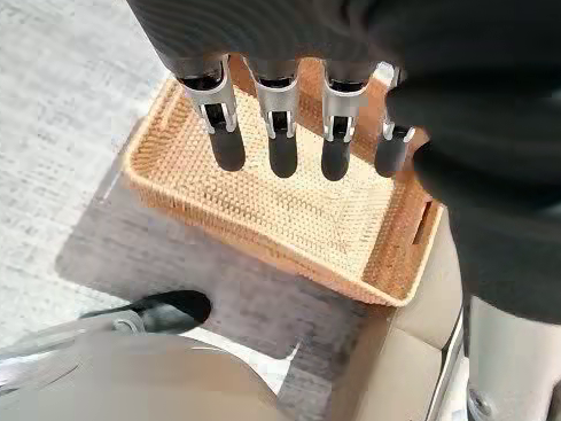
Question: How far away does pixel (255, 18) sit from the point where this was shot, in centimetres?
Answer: 8.0 cm.

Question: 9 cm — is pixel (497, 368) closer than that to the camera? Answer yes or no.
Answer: Yes.

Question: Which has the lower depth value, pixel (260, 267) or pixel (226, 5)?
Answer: Pixel (226, 5).

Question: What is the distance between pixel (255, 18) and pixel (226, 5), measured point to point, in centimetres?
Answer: 0.6 cm.

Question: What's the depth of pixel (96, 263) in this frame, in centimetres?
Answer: 55.3 cm.

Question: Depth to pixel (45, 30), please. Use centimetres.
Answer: 60.8 cm.

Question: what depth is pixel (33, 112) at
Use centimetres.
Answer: 58.1 cm.

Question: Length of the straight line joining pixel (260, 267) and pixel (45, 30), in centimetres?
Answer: 50.1 cm.

